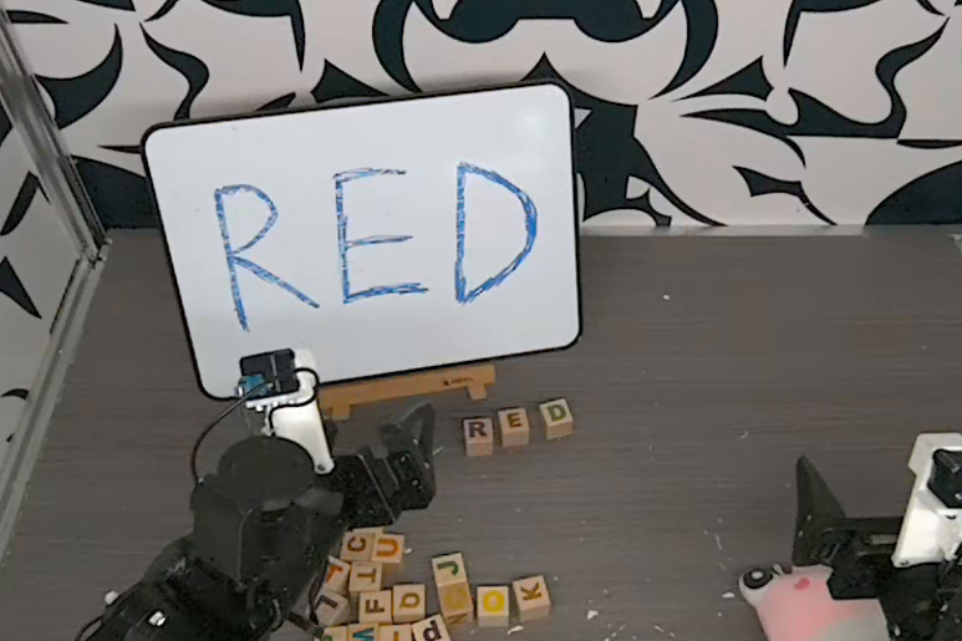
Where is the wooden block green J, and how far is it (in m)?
(448, 570), 0.906 m
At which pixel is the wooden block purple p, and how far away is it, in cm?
(432, 639), 86.6 cm
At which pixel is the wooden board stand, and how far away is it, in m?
(477, 382), 1.037 m
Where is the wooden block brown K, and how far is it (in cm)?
(533, 598), 89.1 cm
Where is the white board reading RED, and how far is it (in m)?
(342, 244), 0.953 m
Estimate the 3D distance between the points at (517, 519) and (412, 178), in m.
0.36
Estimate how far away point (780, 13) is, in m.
1.04
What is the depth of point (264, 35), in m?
1.05
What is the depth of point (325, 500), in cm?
55.0
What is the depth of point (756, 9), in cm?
103.1
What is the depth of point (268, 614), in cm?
59.2
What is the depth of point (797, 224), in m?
1.26
